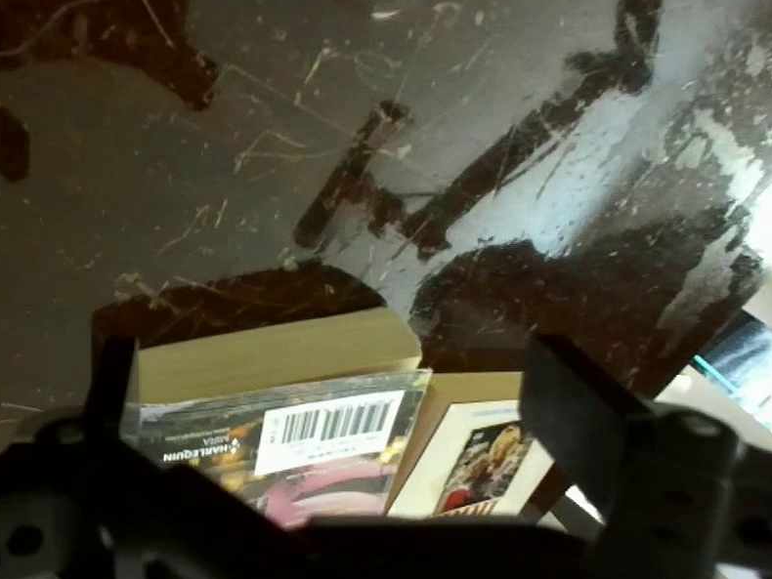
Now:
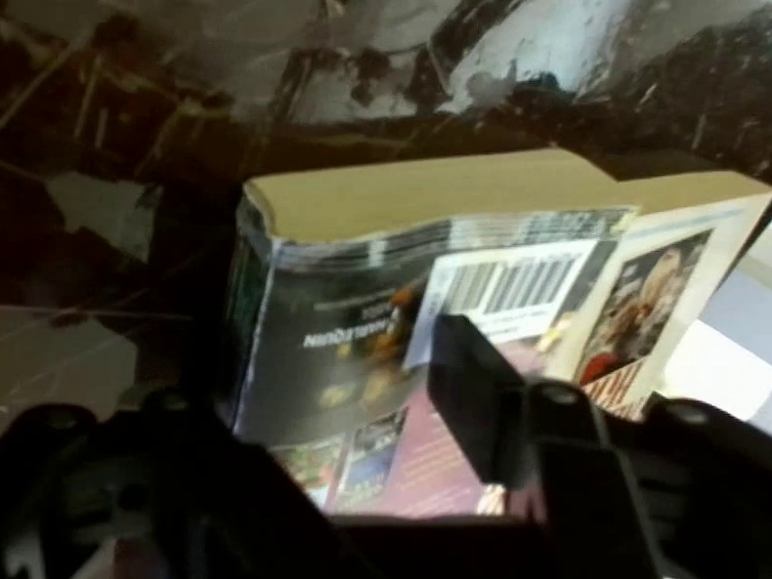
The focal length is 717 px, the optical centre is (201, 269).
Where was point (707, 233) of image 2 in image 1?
hidden
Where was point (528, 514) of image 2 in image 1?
on the gripper
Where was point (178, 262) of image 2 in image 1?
hidden
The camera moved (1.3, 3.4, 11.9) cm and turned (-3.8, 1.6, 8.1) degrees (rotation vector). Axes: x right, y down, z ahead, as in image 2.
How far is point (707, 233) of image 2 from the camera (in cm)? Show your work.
Same point in image 1: hidden, so can't triangulate
Estimated depth ≈ 20.2 cm
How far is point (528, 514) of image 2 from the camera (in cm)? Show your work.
Same point in image 1: it moves with the camera, so can't triangulate
Estimated depth ≈ 10.2 cm
